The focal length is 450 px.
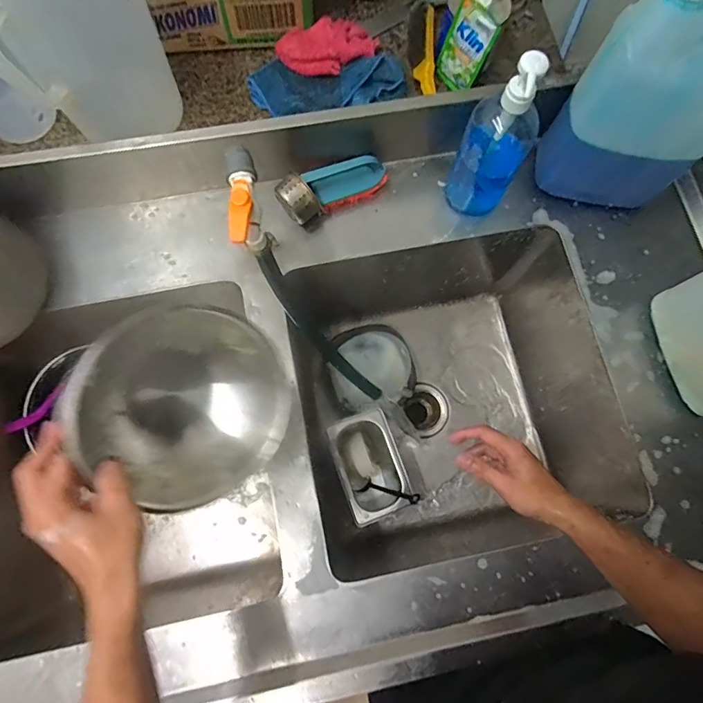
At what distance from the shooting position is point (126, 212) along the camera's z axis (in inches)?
28.46

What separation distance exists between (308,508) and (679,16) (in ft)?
2.330

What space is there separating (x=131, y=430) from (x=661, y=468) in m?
0.697

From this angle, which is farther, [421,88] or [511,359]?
[511,359]

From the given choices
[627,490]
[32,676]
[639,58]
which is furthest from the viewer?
[627,490]

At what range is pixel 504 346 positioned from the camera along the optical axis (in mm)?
981

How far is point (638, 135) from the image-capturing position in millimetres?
590

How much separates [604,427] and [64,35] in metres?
0.912

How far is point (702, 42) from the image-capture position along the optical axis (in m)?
0.497

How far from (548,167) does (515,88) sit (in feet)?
0.678

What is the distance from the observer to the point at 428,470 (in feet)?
3.028

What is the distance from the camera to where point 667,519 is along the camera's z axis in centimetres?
63.1

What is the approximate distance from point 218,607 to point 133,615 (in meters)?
0.348

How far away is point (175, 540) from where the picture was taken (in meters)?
0.881

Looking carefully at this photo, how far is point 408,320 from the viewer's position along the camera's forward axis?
0.989 m

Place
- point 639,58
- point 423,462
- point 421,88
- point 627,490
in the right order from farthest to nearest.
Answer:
point 423,462
point 421,88
point 627,490
point 639,58

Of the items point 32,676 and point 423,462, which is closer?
point 32,676

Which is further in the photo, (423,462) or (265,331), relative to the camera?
(423,462)

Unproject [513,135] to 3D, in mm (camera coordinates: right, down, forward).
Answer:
(223, -299, 620)

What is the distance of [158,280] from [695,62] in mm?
754

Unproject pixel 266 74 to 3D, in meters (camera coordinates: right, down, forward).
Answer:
(-0.139, -0.450, 0.729)

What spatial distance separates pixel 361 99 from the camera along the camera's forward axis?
720 millimetres

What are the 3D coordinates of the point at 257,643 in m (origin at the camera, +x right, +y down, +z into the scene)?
(-0.121, 0.378, 0.581)
